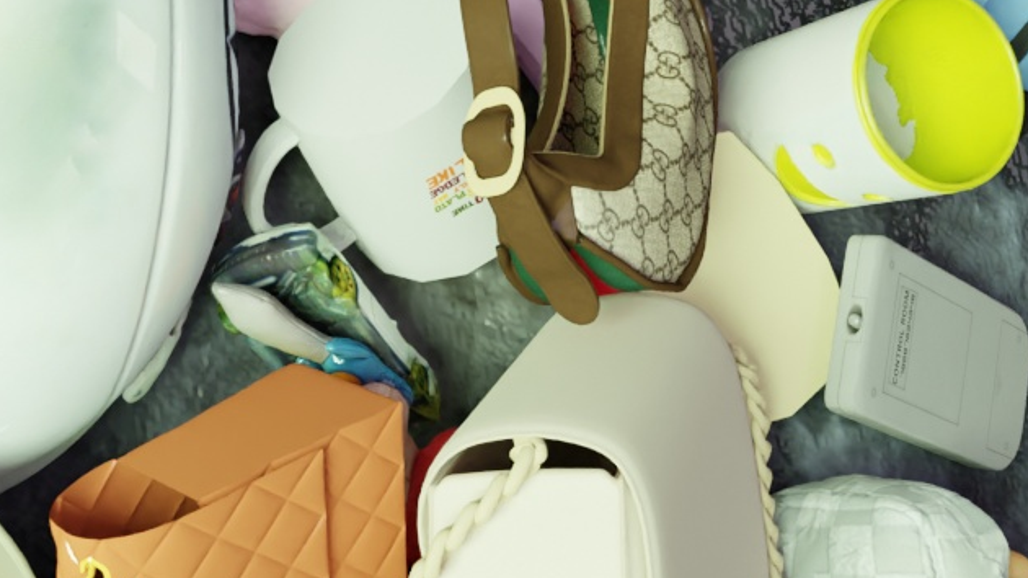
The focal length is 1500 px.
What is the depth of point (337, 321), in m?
0.535
